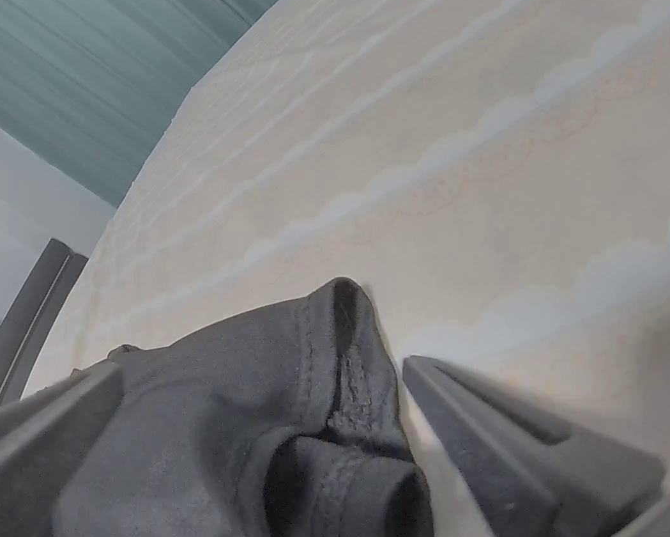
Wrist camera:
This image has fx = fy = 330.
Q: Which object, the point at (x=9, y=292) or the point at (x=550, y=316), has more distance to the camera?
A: point at (x=9, y=292)
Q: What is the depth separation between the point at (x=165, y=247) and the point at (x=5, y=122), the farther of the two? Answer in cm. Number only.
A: 102
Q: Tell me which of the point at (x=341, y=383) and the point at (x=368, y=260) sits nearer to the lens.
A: point at (x=341, y=383)
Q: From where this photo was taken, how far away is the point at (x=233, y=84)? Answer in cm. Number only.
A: 51
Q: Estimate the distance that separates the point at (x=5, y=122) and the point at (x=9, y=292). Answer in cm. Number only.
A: 114
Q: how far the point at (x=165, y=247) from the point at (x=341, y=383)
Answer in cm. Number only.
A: 26
